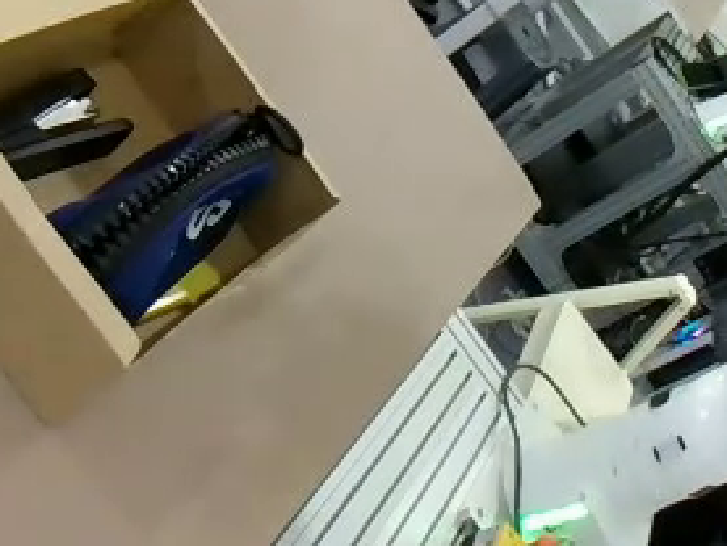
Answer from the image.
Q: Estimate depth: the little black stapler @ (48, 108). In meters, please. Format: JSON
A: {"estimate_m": 0.566}
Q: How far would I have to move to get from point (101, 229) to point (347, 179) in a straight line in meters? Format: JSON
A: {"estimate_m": 0.373}
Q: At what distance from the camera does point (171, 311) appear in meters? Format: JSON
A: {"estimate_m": 0.602}
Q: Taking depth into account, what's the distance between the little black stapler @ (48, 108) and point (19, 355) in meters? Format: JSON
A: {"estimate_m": 0.171}
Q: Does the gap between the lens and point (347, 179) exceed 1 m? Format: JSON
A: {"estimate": false}
